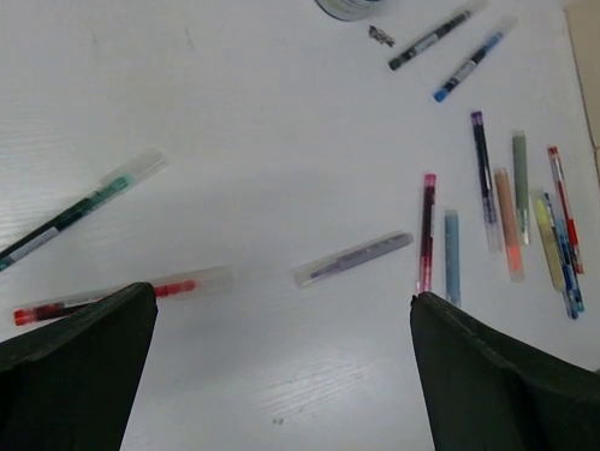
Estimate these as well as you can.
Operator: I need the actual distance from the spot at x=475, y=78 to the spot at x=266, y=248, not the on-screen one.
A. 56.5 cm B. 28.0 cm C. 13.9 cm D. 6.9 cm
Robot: B.
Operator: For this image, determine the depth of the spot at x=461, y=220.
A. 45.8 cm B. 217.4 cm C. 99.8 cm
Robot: A.
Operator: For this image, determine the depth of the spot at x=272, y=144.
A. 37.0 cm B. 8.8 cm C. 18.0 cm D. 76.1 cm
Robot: A.
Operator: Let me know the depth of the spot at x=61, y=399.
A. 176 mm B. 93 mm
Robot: B.
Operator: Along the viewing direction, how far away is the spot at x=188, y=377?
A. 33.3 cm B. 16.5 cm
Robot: A.
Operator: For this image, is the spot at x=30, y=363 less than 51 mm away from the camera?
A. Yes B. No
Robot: B.
